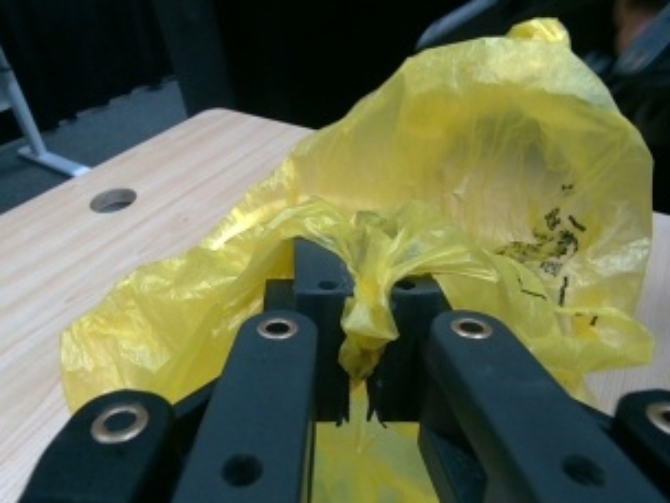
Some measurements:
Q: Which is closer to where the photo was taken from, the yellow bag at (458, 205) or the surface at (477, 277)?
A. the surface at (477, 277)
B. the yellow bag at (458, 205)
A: A
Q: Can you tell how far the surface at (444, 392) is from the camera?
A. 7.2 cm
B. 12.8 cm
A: A
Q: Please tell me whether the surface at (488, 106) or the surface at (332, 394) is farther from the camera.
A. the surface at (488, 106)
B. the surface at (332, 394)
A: A
